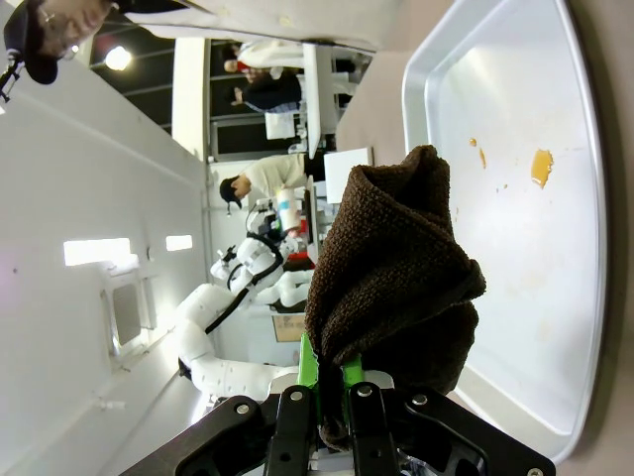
- Estimate the distance from the camera to the cloth near column 391, row 269. Measure in centimetres. Number only.
= 11.3
- Check whether the spot at column 23, row 144 lies at a greater depth than the tray near column 495, row 297.
= Yes.
- Depth to the spot at column 513, row 275, please. Measure in centimetres. Number only.
= 26.5
- Who is nearer to the camera, the spot at column 382, row 336 or the spot at column 151, row 237?
= spot at column 382, row 336
- farther from camera: the spot at column 417, row 86 or the spot at column 212, row 148?
= spot at column 212, row 148
- Compute the depth of the spot at column 383, row 460 in camera coordinates. Measure in centimetres. Number only.
= 7.2
